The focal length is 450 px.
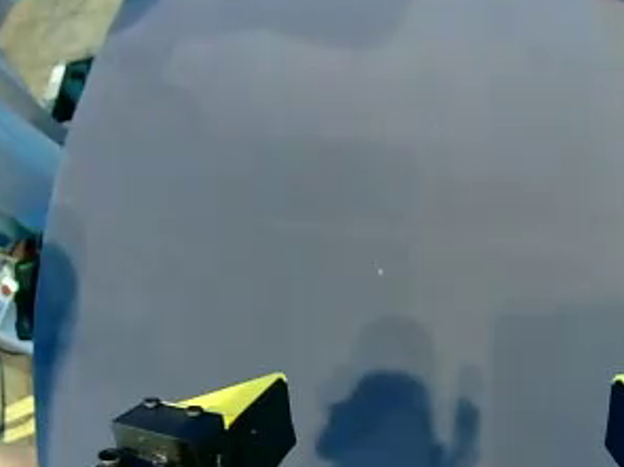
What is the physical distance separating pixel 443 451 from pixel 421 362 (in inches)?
3.25

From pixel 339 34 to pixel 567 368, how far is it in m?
0.415

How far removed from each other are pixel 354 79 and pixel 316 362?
0.280 meters

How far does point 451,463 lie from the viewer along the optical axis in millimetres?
337

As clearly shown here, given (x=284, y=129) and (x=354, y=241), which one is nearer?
(x=354, y=241)

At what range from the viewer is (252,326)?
399 mm

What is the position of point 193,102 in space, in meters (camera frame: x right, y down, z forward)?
(-0.138, -0.140, 0.471)

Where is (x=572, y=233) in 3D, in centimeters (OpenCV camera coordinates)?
(23.8, 0.1, 36.1)

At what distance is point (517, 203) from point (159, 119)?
1.281 ft

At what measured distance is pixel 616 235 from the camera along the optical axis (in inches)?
13.84

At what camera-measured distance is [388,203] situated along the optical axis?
15.83 inches

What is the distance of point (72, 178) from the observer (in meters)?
0.481

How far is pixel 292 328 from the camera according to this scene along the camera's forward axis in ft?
1.287

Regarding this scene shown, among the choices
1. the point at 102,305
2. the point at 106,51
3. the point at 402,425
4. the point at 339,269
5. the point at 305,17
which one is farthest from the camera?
the point at 106,51

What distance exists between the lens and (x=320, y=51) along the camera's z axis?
1.501 ft

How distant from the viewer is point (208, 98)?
1.539 feet

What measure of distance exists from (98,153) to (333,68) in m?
0.290

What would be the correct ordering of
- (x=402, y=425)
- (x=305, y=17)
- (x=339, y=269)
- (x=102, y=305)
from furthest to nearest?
(x=305, y=17)
(x=102, y=305)
(x=339, y=269)
(x=402, y=425)

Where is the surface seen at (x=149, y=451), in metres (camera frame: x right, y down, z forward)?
(-0.037, 0.043, 0.080)

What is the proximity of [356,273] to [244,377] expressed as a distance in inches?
5.54

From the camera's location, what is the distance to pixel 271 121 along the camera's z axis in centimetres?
44.6

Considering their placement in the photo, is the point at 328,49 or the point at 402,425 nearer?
the point at 402,425

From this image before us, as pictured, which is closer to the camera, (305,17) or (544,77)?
(544,77)
